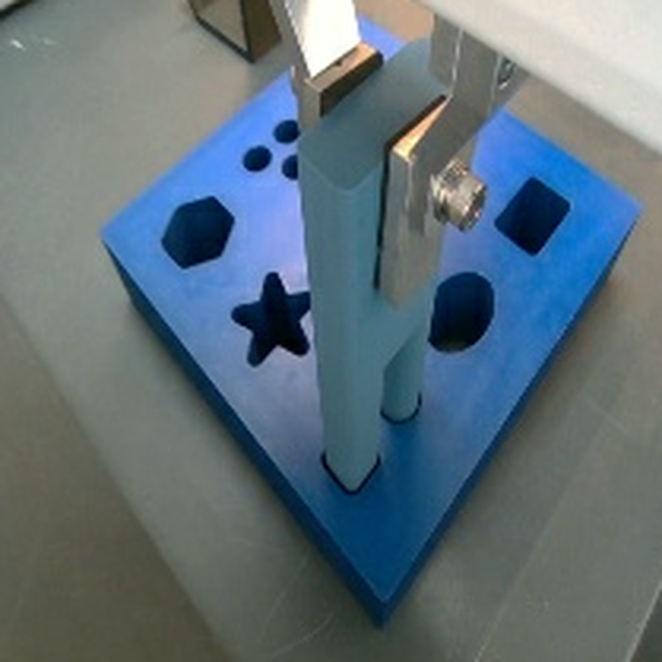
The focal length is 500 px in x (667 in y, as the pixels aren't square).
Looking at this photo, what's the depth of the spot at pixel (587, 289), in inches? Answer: Roughly 10.5 inches from the viewpoint.
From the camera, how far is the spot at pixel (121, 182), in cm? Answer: The camera is 39.2 centimeters from the spot at pixel (121, 182).
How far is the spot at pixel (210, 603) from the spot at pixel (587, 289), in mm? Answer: About 236 millimeters.
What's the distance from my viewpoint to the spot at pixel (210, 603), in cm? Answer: 25.6 centimeters, roughly.
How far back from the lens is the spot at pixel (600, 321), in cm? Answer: About 31.6 centimeters from the camera.
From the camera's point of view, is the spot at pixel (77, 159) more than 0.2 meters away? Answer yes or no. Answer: Yes.
